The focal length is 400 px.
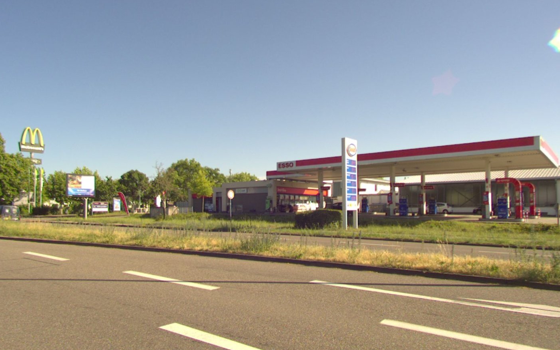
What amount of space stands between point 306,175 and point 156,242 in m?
34.8

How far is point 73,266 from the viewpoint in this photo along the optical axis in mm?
9522

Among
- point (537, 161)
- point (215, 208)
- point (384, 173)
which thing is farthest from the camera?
point (215, 208)

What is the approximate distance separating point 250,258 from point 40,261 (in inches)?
233

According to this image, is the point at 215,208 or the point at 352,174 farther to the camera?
the point at 215,208

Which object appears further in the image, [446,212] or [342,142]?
[446,212]

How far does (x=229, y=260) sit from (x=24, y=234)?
12621 mm

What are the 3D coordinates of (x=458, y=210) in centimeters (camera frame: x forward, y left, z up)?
(5415, -2335, -462)

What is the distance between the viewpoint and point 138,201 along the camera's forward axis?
69.4 meters

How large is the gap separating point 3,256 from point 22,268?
3.37 metres

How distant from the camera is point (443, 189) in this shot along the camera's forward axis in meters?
55.4

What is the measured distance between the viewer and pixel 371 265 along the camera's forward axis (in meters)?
8.96

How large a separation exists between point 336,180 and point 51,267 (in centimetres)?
4914

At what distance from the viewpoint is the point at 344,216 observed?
28.4 meters

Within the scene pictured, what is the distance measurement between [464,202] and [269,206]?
25.4m

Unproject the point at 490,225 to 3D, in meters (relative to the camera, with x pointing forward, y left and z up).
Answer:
(28.28, -14.29, -3.38)

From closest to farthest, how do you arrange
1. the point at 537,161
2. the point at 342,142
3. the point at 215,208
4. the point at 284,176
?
the point at 342,142 < the point at 537,161 < the point at 284,176 < the point at 215,208

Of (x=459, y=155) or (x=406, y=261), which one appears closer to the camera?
(x=406, y=261)

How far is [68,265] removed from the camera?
9726 millimetres

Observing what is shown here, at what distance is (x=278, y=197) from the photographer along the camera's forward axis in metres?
59.2

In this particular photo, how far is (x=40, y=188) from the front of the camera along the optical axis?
250 feet

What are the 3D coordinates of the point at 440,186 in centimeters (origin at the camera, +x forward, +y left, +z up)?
(5568, -2151, -164)

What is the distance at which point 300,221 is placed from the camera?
30.5 m
